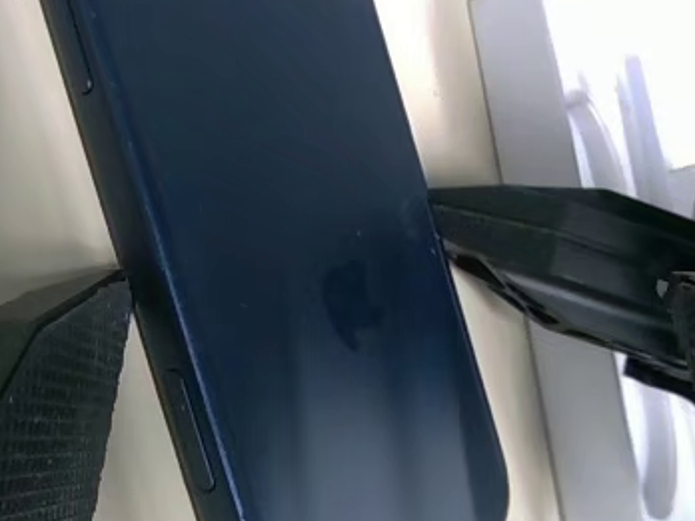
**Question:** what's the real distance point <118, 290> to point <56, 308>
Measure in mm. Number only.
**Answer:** 14

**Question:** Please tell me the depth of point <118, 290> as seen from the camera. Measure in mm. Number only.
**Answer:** 92

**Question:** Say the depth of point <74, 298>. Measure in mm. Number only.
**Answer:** 82

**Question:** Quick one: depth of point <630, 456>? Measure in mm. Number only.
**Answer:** 203

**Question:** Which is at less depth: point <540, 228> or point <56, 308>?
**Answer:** point <56, 308>

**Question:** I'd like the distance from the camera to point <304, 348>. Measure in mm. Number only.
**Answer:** 117

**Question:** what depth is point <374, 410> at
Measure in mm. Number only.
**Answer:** 131

